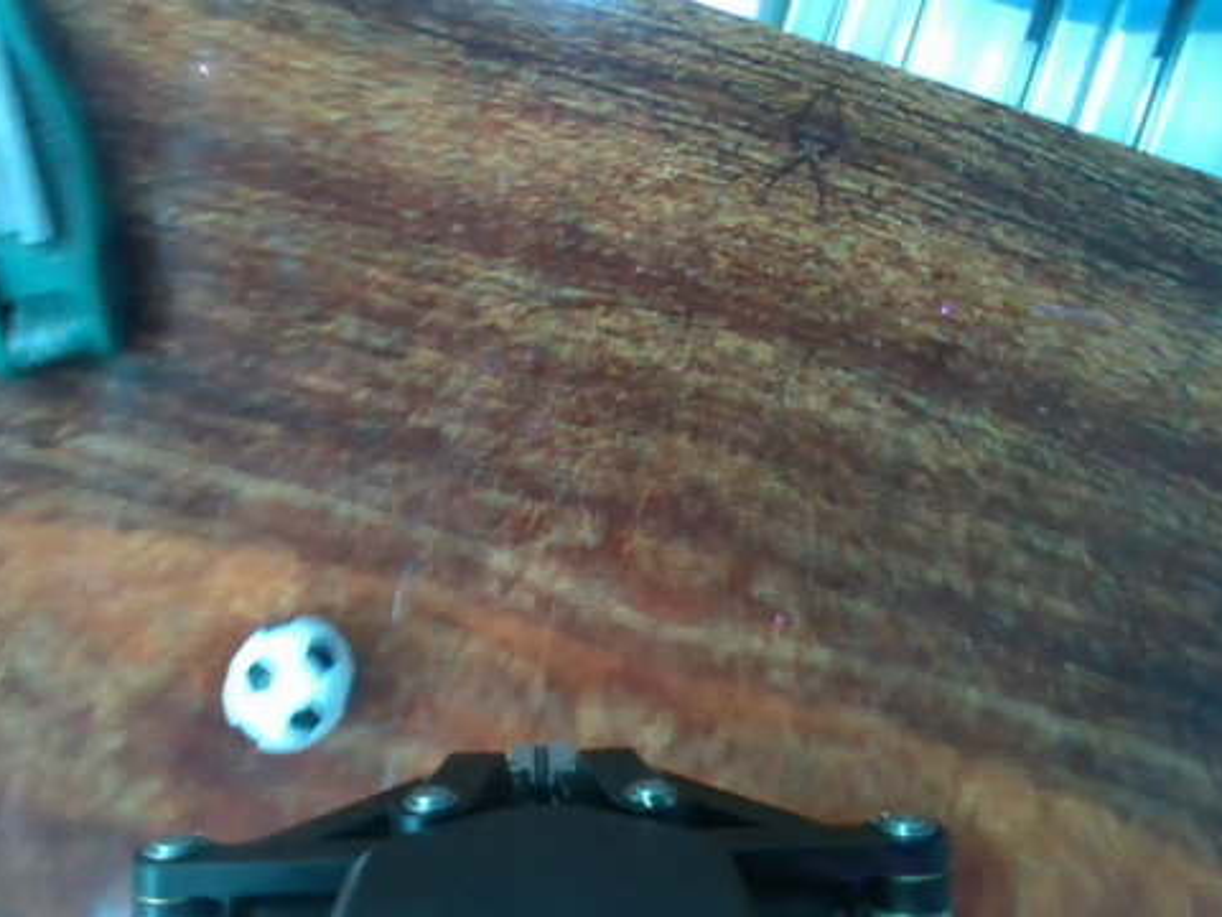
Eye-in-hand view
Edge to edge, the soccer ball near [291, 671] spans 3.6 centimetres.
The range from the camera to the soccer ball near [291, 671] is 32.1 centimetres.
